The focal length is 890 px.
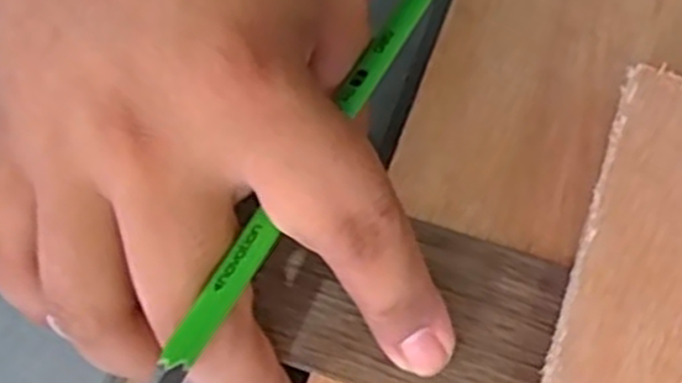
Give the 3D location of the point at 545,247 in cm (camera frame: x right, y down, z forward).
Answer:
(5.6, 1.5, 24.1)

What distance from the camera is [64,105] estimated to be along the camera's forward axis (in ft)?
0.632

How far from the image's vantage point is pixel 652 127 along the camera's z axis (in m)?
0.232

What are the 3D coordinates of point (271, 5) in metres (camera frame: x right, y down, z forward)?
(-0.015, -0.039, 0.189)

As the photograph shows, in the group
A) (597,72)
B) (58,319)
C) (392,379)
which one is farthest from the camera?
(597,72)

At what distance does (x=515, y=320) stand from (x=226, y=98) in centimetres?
10.0

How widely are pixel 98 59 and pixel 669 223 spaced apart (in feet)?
0.466

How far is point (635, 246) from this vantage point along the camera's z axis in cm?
22.0

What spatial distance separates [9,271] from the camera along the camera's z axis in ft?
0.725

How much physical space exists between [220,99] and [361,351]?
0.272 ft

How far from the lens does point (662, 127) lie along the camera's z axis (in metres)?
0.232

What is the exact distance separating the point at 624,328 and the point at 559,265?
0.031m

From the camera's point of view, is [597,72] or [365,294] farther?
[597,72]

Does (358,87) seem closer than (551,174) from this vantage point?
Yes

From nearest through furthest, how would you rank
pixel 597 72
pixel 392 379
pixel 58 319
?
pixel 58 319 → pixel 392 379 → pixel 597 72

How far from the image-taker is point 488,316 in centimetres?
23.3

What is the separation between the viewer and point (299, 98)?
0.188m

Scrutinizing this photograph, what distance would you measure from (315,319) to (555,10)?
0.394 feet

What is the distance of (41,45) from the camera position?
19.6cm

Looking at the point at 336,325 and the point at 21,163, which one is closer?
the point at 21,163

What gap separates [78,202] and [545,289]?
12.0cm

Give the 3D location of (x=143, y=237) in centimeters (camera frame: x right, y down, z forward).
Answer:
(-4.2, 1.0, 19.5)

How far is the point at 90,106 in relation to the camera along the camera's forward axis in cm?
18.9
